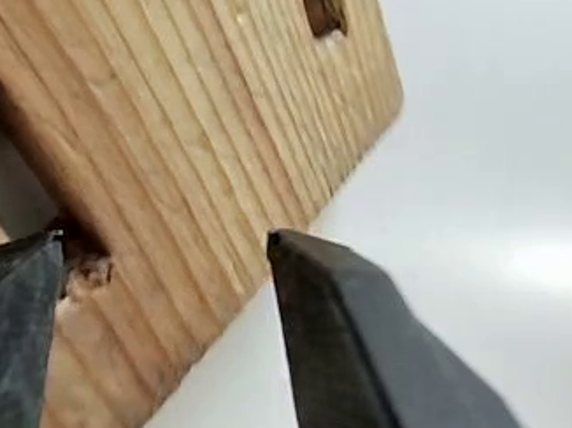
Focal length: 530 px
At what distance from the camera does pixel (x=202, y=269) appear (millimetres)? 121 mm.
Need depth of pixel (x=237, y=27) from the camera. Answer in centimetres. 12.5 cm.
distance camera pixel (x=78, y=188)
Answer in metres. 0.097 m.
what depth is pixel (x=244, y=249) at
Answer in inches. 5.1 in.
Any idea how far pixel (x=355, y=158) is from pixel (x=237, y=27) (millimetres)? 57 mm.
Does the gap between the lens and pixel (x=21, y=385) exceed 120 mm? No.
